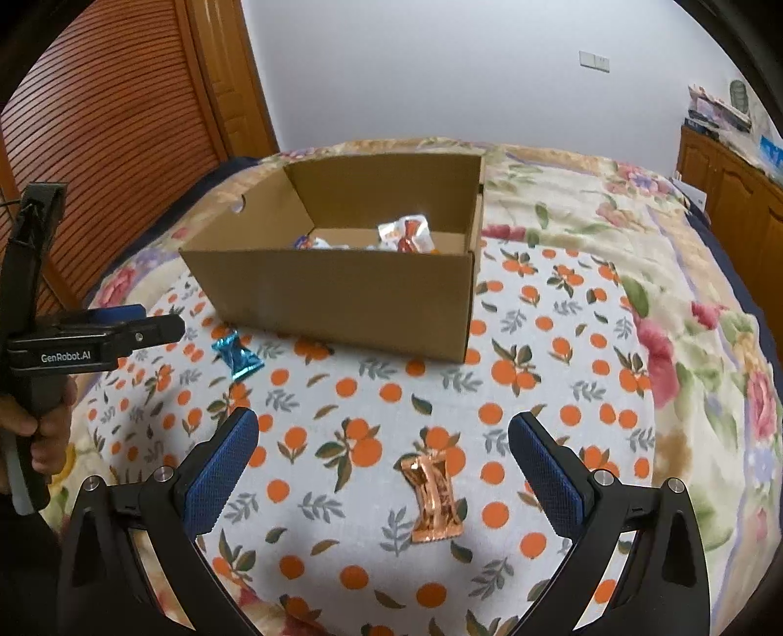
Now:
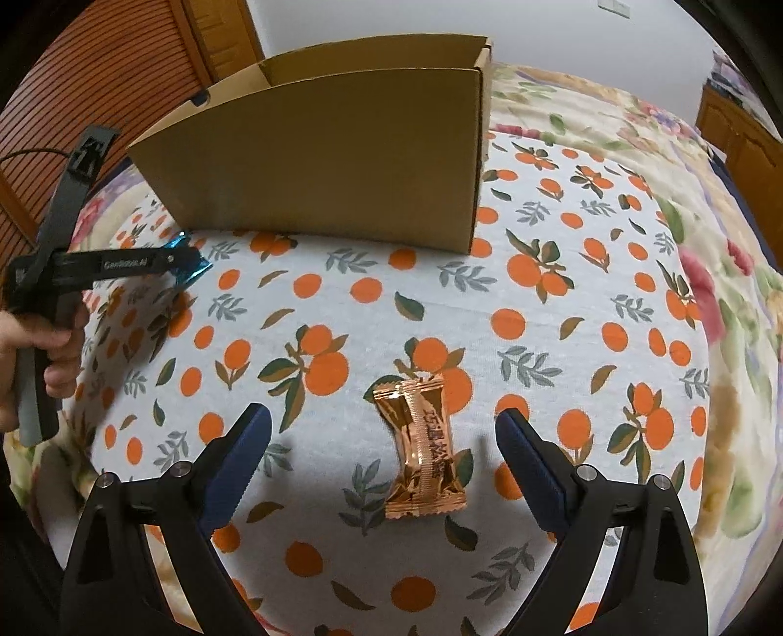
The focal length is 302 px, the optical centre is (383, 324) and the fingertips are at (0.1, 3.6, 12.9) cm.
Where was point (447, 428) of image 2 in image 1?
[449, 485]
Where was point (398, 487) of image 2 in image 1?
[419, 523]
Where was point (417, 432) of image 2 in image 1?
[430, 488]
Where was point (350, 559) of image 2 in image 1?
[387, 574]
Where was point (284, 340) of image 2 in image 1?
[332, 429]
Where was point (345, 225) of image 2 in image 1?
[370, 340]
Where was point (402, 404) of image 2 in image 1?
[420, 471]
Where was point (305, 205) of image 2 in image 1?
[342, 325]
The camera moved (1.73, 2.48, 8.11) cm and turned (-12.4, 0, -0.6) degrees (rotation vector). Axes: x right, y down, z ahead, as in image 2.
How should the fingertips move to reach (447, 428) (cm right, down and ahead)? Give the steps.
In image 1: (449, 485)
Lens distortion: too large to triangulate
Estimated depth ≈ 13.3 cm
Right of the camera ≈ 3.0 cm
Down from the camera ≈ 4.9 cm
From the fingertips = (right, down, depth) - fingertips = (3.0, 4.9, 13.3) - (0.1, 3.6, 12.9) = (2.9, 1.3, 0.4) cm
Between the fingers? maybe
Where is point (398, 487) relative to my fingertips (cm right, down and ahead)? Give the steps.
In image 1: (419, 523)
Lens distortion: too large to triangulate
Estimated depth ≈ 11.9 cm
Right of the camera ≈ 0.7 cm
Down from the camera ≈ 7.2 cm
From the fingertips = (right, down, depth) - fingertips = (0.7, 7.2, 11.9) - (0.1, 3.6, 12.9) = (0.6, 3.6, -1.0) cm
Between the fingers? no
